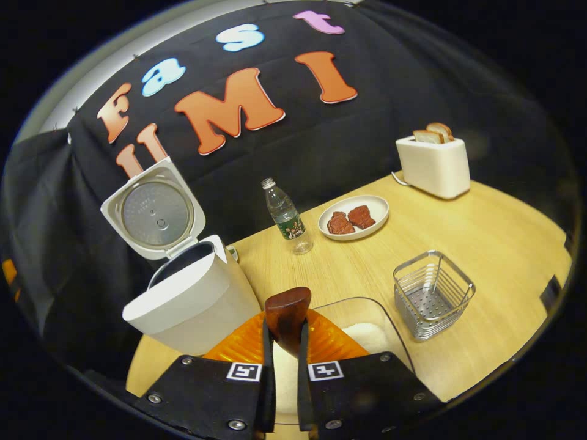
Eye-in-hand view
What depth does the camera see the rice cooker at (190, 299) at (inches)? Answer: 8.4
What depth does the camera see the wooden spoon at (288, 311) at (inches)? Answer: 3.8
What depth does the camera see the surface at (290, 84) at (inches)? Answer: 22.2
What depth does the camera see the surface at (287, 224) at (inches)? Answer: 18.1
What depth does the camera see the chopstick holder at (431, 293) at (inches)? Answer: 8.7
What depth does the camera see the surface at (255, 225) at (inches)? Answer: 32.3
